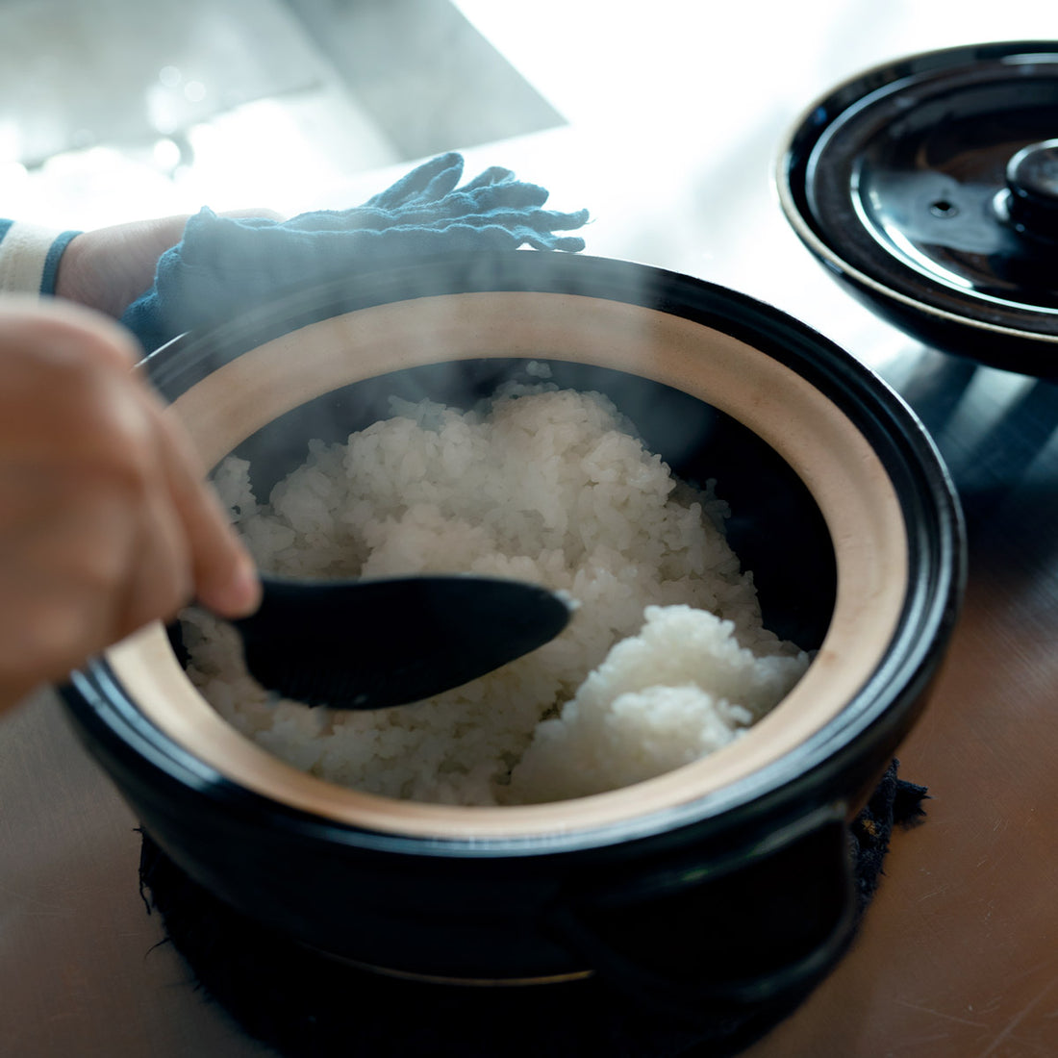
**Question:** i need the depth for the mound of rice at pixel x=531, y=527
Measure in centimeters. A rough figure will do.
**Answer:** Roughly 49 cm.

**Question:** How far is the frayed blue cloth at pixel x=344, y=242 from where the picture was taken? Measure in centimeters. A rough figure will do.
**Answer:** 49 cm.

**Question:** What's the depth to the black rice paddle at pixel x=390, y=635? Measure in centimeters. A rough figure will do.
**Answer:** 39 cm or so.

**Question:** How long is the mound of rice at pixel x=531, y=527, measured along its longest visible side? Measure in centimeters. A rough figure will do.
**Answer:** Around 19 cm long.

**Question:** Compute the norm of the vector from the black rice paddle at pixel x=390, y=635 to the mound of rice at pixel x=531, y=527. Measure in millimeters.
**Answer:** The distance is about 107 mm.

